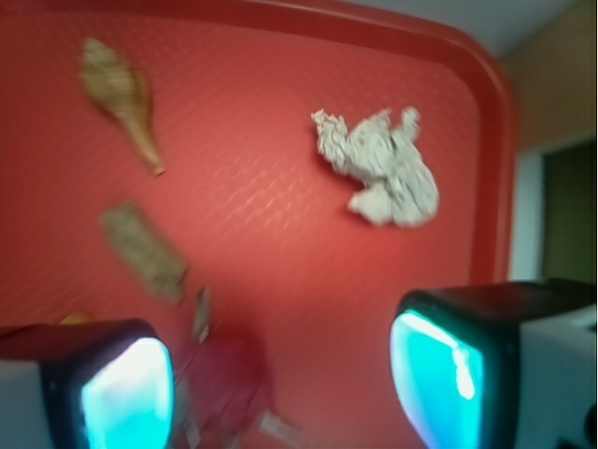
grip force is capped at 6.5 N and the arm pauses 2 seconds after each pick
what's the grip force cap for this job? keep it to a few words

6.5 N

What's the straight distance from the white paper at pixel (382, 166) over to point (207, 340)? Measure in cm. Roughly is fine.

14 centimetres.

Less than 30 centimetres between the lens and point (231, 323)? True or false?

True.

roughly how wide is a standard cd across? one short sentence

a standard cd is about 12 cm across.

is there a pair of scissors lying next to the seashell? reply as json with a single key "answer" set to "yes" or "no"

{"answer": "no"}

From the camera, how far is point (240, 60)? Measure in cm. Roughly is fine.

19 centimetres.

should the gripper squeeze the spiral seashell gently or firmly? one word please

gently

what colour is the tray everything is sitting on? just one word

red

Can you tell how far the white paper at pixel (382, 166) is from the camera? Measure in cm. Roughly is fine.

16 centimetres.

